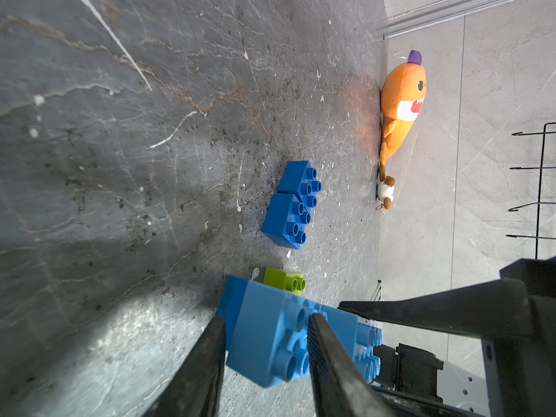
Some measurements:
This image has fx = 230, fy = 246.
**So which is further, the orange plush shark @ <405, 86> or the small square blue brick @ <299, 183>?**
the orange plush shark

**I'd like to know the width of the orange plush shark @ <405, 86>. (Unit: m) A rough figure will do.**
0.08 meters

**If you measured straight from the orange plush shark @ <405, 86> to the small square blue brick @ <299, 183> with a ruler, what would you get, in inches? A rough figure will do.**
19 inches

